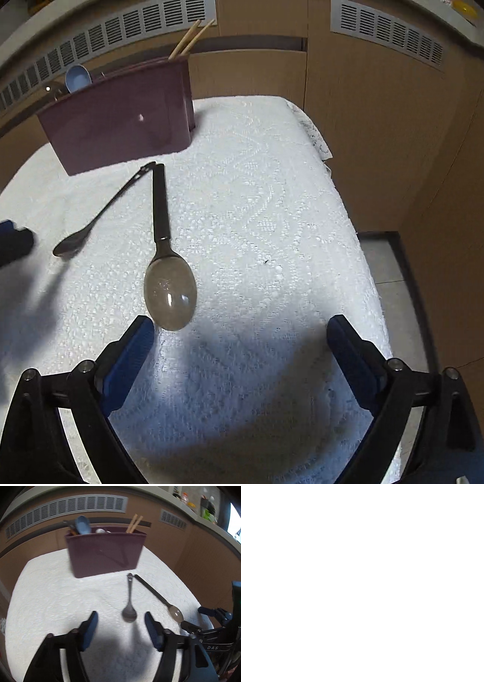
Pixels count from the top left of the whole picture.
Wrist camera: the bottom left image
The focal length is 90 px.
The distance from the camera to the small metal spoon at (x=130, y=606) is 18 centimetres.
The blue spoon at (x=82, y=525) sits 18 centimetres from the camera.
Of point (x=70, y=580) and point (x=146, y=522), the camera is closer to point (x=70, y=580).
